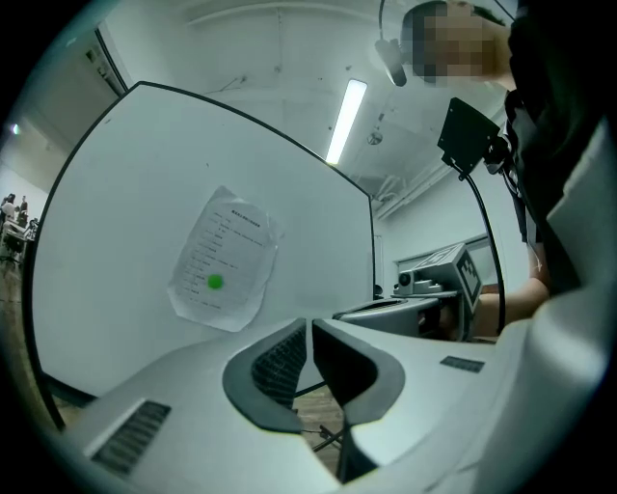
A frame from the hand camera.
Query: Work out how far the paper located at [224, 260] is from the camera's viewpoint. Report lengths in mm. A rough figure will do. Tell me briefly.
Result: It's about 293 millimetres away.
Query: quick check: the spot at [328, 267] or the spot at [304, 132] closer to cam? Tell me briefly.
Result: That's the spot at [328, 267].
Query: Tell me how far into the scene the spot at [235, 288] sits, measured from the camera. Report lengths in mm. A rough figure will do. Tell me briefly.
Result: 299 millimetres, roughly.
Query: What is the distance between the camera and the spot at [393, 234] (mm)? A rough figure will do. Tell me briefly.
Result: Roughly 3133 millimetres from the viewpoint.
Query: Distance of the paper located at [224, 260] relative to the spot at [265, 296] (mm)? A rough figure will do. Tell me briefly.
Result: Somewhere around 132 millimetres.
